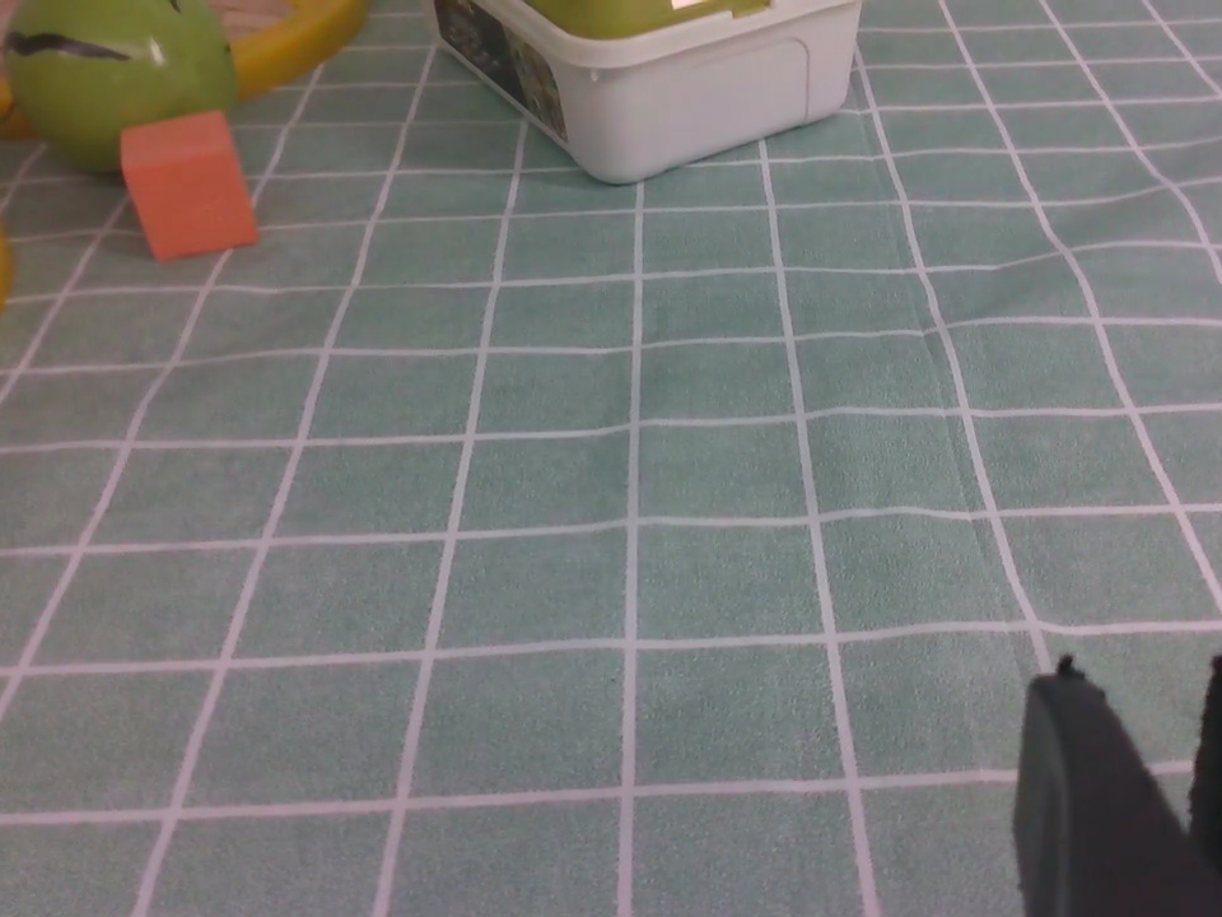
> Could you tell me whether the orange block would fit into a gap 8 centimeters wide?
Yes.
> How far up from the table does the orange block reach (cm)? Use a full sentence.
In this pose, the height of the orange block is 3.6 centimeters.
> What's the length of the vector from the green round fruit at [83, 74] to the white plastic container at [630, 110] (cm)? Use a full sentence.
The distance separating the green round fruit at [83, 74] and the white plastic container at [630, 110] is roughly 19.5 centimeters.
